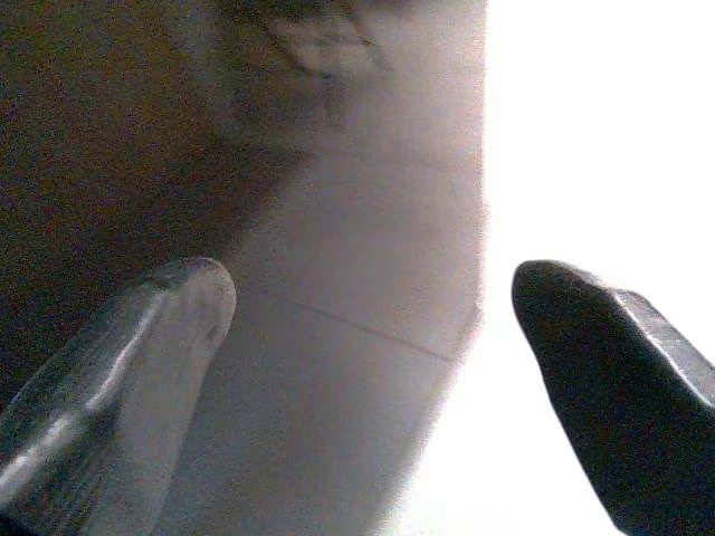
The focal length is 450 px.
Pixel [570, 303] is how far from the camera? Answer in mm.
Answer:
About 81 mm from the camera.
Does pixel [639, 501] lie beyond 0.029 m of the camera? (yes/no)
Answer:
Yes.
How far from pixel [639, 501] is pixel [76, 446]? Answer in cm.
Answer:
Close to 7.5 cm.
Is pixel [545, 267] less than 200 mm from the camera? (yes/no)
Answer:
Yes.
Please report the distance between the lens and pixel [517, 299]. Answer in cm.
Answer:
About 9.8 cm from the camera.
